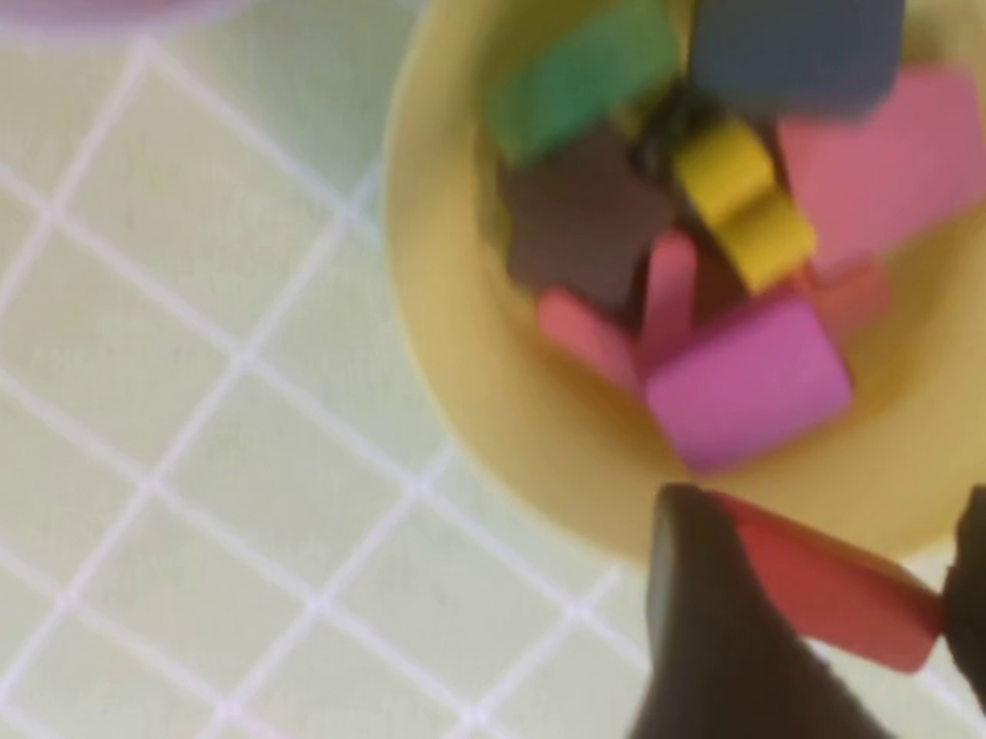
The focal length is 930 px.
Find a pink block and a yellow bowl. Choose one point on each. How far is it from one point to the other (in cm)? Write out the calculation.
Pink block: pixel (761, 376), depth: about 18.1 cm
Yellow bowl: pixel (882, 478), depth: about 20.0 cm
Gap across the image: about 3.8 cm
Depth gap = 20.0 - 18.1 = 1.9 cm
Total distance = sqrt(gap across the image^2 + depth gap^2) = sqrt(3.8^2 + 1.9^2) = 4.2 cm
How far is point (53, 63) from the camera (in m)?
0.193
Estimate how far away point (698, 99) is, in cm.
17.4
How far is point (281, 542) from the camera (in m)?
0.227
